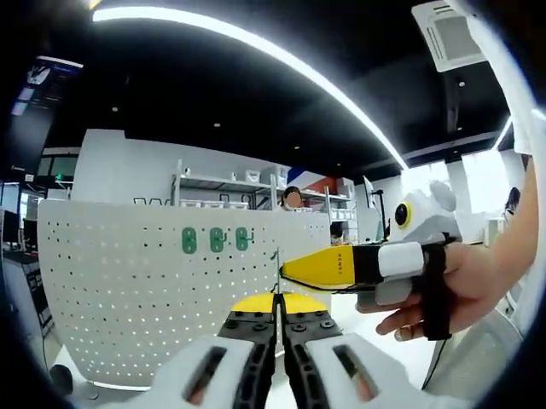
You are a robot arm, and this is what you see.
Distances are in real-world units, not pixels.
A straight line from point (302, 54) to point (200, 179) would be 200 centimetres long.
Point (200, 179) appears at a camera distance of 219 centimetres.
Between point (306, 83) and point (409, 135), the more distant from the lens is point (409, 135).
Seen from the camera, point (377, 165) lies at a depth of 451 centimetres.
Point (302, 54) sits 146 centimetres from the camera.
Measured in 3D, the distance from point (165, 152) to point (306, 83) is 235 centimetres.
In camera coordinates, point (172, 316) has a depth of 23 centimetres.
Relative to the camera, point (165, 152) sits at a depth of 241 centimetres.
